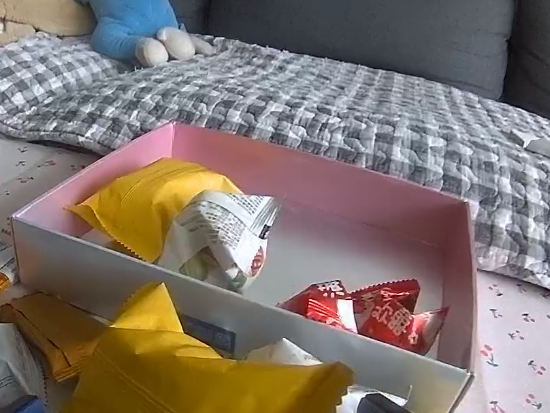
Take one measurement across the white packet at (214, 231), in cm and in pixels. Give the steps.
True span ≈ 5.2 cm
Endpoints: (175, 219), (265, 248)
Span in pixels = √((265 - 175)² + (248 - 219)²) = 95 px
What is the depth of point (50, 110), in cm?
50.9
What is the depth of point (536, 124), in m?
0.61
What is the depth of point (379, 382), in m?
0.21
